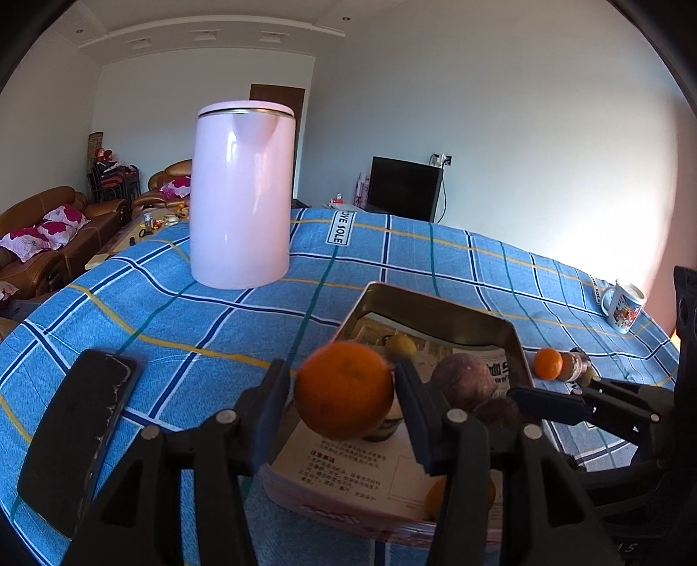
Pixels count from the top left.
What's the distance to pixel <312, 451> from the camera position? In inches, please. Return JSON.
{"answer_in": 5.5}

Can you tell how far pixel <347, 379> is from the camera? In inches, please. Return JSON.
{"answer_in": 4.0}

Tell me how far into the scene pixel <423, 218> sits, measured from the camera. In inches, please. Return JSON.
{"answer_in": 64.0}

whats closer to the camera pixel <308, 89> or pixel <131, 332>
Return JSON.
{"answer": "pixel <131, 332>"}

